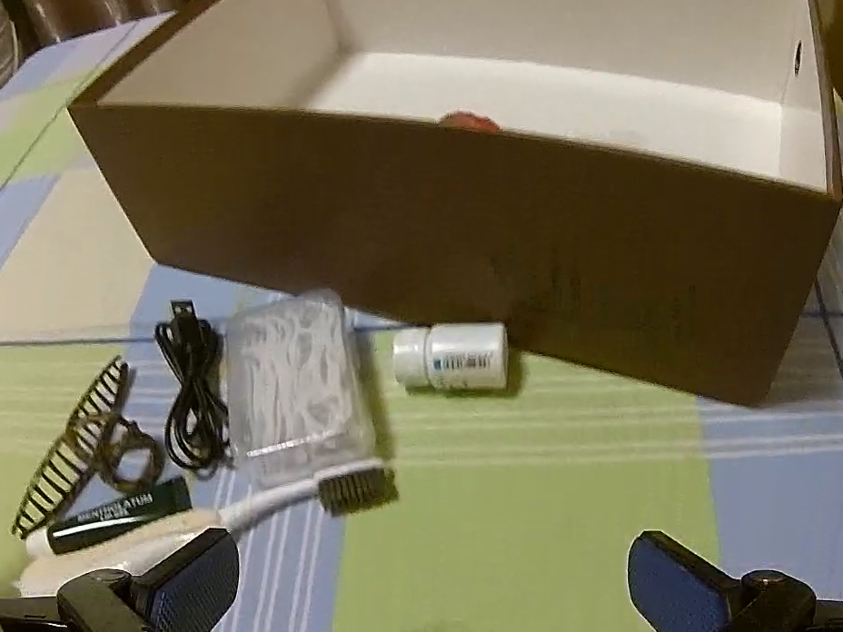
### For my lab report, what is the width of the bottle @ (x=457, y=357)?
27mm

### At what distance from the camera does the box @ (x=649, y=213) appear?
210mm

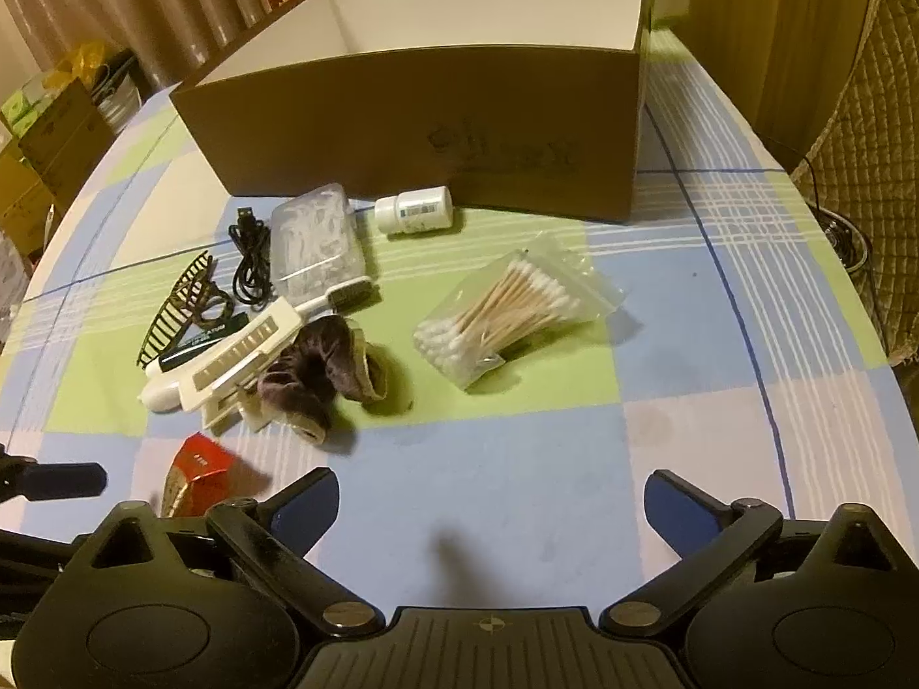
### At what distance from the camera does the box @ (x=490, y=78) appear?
227mm

